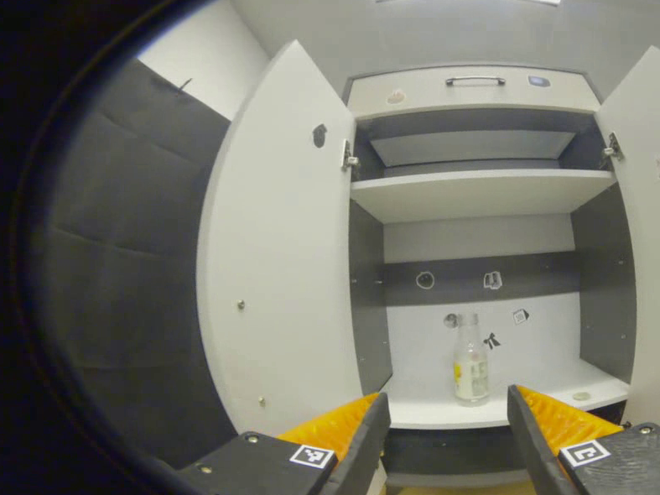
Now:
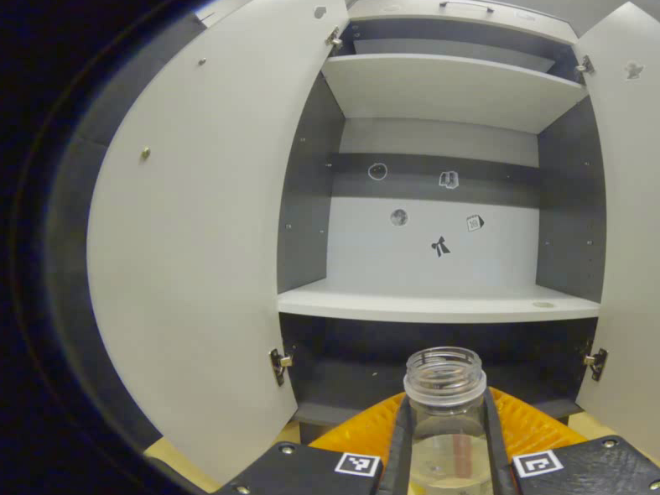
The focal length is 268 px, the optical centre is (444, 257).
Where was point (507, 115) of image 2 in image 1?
[538, 206]
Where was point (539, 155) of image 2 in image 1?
[574, 235]
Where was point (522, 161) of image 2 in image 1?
[559, 247]
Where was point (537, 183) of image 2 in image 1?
[575, 268]
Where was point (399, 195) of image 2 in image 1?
[448, 300]
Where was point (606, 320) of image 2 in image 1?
[634, 400]
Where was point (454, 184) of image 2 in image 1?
[497, 284]
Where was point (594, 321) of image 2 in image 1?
[623, 404]
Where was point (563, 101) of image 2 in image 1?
[592, 189]
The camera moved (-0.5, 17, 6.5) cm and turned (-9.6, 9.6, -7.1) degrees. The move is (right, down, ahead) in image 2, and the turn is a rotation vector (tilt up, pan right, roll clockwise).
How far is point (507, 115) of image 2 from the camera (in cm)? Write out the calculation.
Same point in image 1: (538, 206)
Lens distortion: too large to triangulate
Depth by eye ~ 55.7 cm
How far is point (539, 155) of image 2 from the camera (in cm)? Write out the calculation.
Same point in image 1: (574, 235)
Lens distortion: too large to triangulate
Depth by eye ~ 64.4 cm
